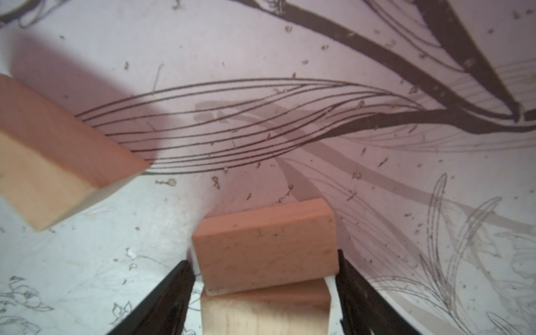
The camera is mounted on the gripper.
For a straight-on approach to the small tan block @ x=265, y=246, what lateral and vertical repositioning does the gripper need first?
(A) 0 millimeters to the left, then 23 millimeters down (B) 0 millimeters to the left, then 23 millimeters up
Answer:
(B) 0 millimeters to the left, then 23 millimeters up
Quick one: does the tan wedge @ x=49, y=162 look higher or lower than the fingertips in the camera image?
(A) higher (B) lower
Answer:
(A) higher
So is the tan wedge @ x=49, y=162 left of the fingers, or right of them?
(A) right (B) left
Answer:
(B) left
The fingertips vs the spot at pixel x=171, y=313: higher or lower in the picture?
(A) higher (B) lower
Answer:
(A) higher
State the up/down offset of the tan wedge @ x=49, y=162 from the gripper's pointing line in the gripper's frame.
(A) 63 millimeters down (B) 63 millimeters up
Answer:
(B) 63 millimeters up
